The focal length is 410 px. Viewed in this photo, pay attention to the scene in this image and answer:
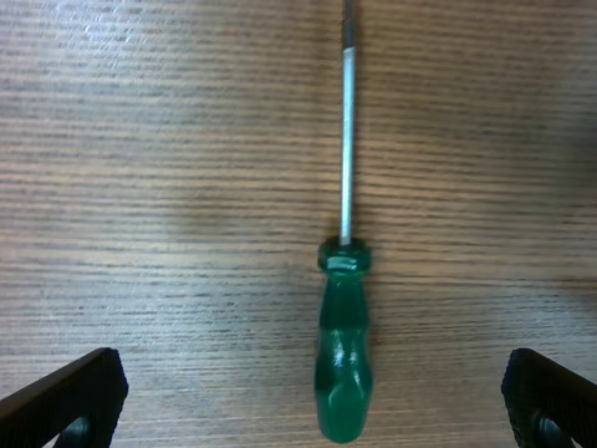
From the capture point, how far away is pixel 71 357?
0.143 meters

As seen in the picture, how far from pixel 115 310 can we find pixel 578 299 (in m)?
0.157

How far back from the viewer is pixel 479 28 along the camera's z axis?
0.104m

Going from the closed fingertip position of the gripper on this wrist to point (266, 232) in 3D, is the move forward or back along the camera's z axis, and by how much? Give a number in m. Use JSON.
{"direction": "forward", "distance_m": 0.030}

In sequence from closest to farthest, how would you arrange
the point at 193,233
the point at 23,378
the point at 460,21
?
the point at 460,21 < the point at 193,233 < the point at 23,378

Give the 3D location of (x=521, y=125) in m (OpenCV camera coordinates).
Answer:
(0.064, -0.028, 0.112)

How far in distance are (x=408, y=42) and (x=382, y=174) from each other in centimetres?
3.6

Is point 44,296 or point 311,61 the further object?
point 44,296

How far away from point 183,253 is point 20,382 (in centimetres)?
8.1

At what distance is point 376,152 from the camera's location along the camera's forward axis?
116 millimetres

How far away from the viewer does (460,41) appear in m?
0.105

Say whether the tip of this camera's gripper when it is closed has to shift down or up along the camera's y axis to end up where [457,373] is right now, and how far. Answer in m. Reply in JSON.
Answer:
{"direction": "down", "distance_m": 0.022}

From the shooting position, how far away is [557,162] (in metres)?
0.116

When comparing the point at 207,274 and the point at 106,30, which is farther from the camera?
the point at 207,274

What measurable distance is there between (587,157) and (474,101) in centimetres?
4.0

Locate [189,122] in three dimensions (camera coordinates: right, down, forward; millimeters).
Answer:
(-30, -28, 113)

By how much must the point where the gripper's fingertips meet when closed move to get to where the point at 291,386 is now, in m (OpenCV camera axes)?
(-0.006, 0.025, 0.053)

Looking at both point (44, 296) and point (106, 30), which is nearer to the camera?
point (106, 30)

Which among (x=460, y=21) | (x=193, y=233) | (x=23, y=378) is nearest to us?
(x=460, y=21)

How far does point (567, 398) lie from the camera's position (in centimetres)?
7.0

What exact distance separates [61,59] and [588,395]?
0.139 metres

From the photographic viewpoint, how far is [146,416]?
0.153 metres

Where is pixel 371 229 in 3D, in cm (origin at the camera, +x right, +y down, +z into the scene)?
(2.3, 0.2, 12.4)

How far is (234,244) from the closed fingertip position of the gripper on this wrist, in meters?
0.048

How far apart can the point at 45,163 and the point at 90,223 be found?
20mm

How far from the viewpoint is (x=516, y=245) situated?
0.127m

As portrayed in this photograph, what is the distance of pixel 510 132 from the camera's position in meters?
0.113
